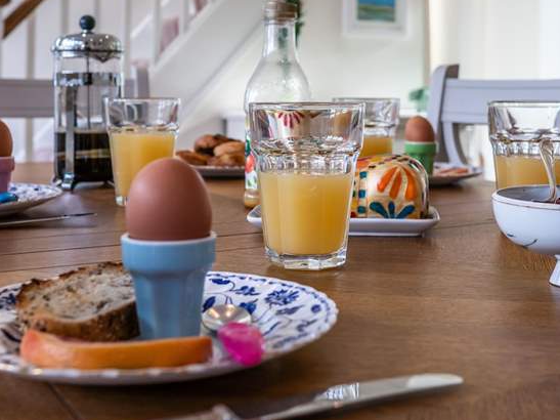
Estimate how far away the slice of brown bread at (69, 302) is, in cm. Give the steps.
Endpoints: (15, 302), (135, 302)
Real size ≈ 7.7 cm
Apparent size = 135 - 15 = 120 px
Focal length ≈ 830 px
Depth = focal length × real size / apparent size = 830 × 7.7 / 120 = 53.3 cm
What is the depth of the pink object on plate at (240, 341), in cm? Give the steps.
Endpoints: (216, 338), (263, 338)
Real size ≈ 2.6 cm
Apparent size = 263 - 216 = 47 px
Depth = focal length × real size / apparent size = 830 × 2.6 / 47 = 45.9 cm
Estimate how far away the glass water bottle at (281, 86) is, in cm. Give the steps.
Endpoints: (295, 7), (245, 206)
Real size ≈ 30.0 cm
Apparent size = √((295 - 245)² + (206 - 7)²) = 205 px
Depth = focal length × real size / apparent size = 830 × 30.0 / 205 = 121.5 cm
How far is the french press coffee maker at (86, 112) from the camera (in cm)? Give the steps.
Endpoints: (87, 15), (89, 183)
Real size ≈ 29.3 cm
Apparent size = √((89 - 87)² + (183 - 15)²) = 168 px
Depth = focal length × real size / apparent size = 830 × 29.3 / 168 = 144.8 cm
